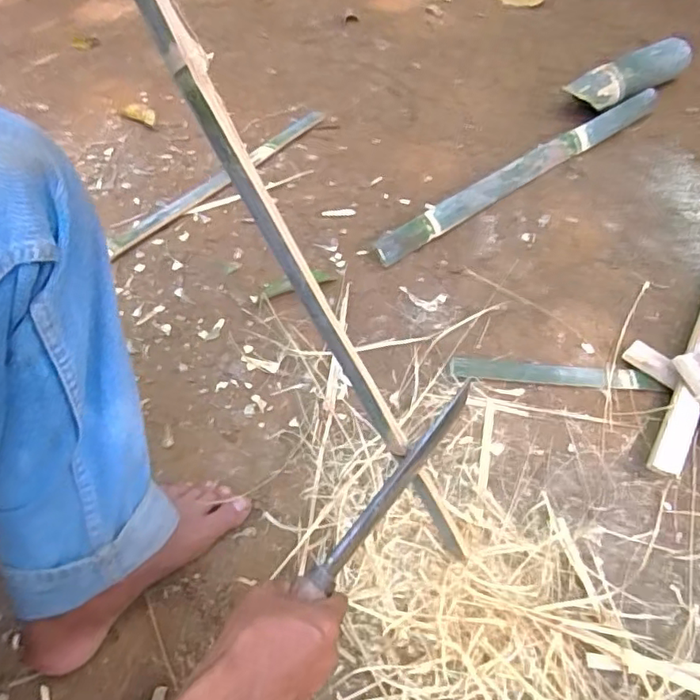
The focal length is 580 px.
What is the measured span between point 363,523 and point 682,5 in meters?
1.510

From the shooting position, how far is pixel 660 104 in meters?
1.127

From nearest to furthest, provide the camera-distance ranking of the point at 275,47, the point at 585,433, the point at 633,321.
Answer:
the point at 585,433 → the point at 633,321 → the point at 275,47

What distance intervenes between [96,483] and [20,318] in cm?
17.3

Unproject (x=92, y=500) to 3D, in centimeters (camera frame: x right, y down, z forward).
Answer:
(-21.8, 12.8, 49.7)

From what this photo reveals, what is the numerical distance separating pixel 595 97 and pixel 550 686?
3.260 feet

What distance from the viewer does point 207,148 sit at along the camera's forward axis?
3.661 feet

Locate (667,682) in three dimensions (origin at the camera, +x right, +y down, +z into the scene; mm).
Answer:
(281, 294, 506)

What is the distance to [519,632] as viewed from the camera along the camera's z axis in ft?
1.779

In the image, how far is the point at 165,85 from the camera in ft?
4.137

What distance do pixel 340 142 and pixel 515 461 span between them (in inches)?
27.77

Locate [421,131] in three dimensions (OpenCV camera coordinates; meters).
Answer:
(0.137, -0.416, 1.121)

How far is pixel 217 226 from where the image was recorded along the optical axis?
3.138 ft

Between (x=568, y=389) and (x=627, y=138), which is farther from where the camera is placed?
(x=627, y=138)

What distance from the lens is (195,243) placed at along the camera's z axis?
3.033 feet

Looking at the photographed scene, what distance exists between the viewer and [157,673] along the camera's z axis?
0.550 metres

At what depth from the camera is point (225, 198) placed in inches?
38.68

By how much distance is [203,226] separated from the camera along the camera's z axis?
953 millimetres

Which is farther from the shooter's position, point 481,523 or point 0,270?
point 481,523

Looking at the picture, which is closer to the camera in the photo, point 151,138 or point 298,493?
point 298,493

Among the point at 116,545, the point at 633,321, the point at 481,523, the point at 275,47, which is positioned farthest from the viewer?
the point at 275,47

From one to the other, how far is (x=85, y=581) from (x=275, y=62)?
1.163 m

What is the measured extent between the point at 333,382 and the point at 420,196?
1.342 feet
